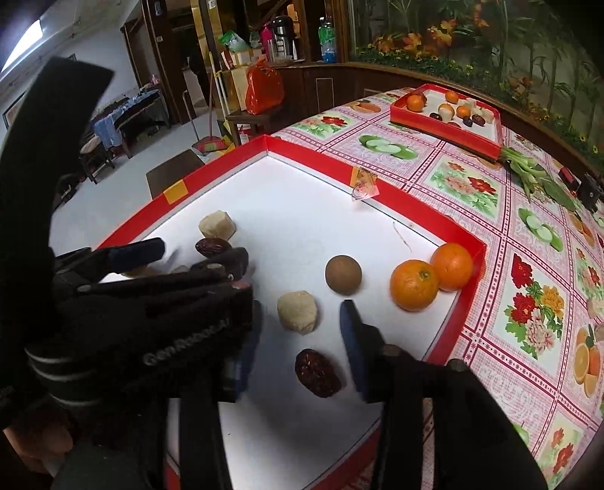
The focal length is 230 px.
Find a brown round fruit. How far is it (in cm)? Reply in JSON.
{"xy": [342, 271], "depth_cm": 12.8}
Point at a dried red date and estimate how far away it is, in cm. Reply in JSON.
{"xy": [315, 373], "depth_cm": 10.1}
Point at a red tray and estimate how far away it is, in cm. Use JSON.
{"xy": [476, 140], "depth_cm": 22.9}
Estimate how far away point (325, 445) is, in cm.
8.7
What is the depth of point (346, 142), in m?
0.274
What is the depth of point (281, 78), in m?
1.061
